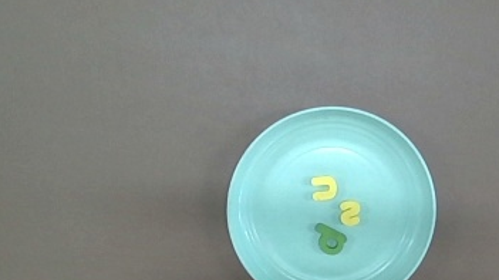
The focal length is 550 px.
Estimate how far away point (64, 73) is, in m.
0.518
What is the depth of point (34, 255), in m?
0.547
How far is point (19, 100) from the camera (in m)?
0.521
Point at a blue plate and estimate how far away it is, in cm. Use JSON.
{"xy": [330, 195], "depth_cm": 53.8}
